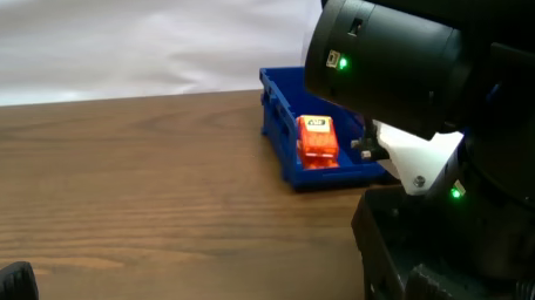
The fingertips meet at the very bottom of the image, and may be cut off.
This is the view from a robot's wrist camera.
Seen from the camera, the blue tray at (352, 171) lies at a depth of 38.2 cm.
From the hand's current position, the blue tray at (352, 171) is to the right.
